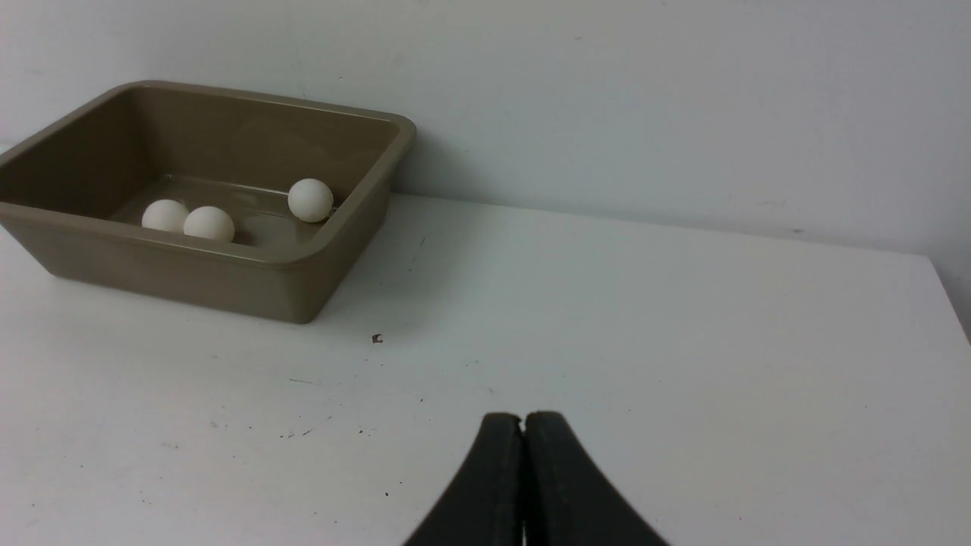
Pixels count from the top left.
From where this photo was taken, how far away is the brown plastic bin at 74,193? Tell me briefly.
Estimated at 61.5 cm.
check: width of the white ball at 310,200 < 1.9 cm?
No.
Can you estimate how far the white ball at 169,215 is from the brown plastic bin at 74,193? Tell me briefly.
About 10.0 cm apart.
